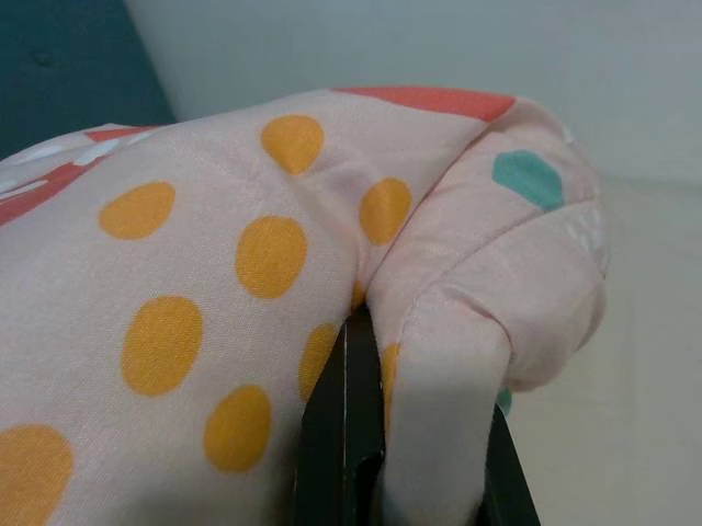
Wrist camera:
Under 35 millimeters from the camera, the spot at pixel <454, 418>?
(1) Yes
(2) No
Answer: 2
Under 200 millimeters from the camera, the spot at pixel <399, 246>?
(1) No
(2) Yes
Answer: 2
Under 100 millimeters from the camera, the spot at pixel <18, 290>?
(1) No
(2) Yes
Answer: 2
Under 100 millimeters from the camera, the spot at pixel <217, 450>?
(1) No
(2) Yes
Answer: 2
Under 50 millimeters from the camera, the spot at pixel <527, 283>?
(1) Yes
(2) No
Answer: 2
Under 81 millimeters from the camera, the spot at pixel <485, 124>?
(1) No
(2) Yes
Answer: 1
